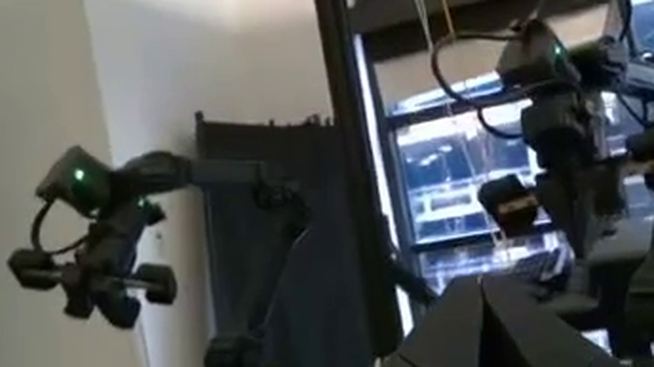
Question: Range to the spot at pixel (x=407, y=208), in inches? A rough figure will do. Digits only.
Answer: 172

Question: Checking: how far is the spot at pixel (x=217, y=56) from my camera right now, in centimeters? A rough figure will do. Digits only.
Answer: 428

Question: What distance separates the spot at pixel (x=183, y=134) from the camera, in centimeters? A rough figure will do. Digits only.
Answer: 392

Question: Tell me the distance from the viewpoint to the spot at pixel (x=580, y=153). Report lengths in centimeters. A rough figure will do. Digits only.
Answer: 54

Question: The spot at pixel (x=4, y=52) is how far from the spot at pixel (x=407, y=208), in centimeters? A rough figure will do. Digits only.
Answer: 258

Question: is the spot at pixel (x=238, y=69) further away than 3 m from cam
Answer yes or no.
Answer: Yes

